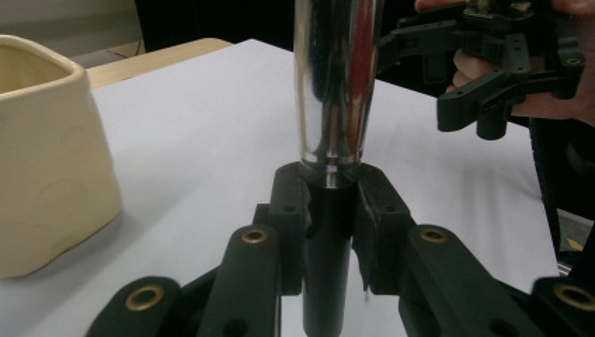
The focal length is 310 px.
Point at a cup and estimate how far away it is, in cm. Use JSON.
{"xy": [49, 153], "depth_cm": 15.2}
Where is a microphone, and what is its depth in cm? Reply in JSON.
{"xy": [336, 90], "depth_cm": 6.7}
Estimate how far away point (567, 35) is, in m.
0.171
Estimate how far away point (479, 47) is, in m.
0.217
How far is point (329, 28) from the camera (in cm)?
6.7
